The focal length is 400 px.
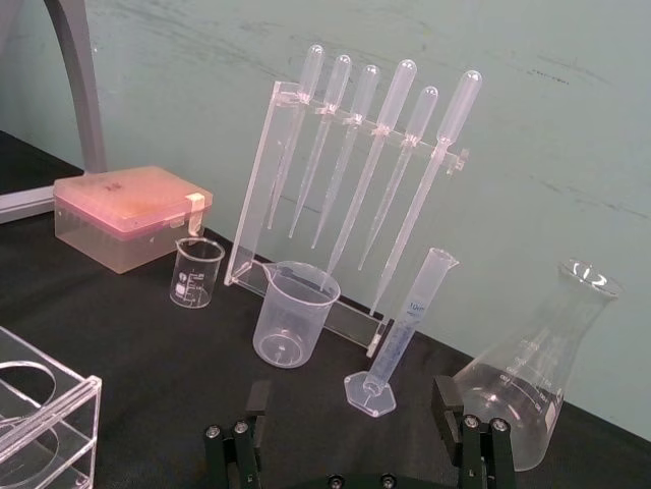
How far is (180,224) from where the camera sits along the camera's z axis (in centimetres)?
38.5

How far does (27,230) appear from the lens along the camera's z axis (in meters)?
0.36

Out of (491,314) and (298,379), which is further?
(491,314)

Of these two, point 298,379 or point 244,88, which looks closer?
point 298,379

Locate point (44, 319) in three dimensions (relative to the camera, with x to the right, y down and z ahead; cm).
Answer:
(-20.1, 4.8, 28.0)

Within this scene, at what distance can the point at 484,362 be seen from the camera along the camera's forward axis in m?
0.32

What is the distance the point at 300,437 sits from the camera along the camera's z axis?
26.4 centimetres

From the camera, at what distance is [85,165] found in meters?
0.43

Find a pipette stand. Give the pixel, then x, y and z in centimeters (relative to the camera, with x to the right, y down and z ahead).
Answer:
(254, 183), at (-6.2, -5.6, 33.3)

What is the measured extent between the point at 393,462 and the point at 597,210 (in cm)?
48.4

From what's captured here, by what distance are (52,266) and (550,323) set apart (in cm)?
39.0

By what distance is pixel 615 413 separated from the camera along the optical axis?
0.65 meters

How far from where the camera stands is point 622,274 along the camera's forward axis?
0.58 metres

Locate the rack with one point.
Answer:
[41, 409]

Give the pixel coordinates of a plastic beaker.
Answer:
[290, 317]

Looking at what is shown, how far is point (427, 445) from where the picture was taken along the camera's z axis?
29.2cm

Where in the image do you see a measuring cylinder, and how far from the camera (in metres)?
(402, 326), 0.291 metres

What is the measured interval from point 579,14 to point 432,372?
1.560 feet

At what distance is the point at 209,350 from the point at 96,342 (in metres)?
0.08

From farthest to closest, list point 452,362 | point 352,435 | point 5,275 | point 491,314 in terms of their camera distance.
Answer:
point 491,314, point 452,362, point 5,275, point 352,435

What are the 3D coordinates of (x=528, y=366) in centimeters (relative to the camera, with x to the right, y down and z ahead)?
(14.7, 8.5, 29.5)
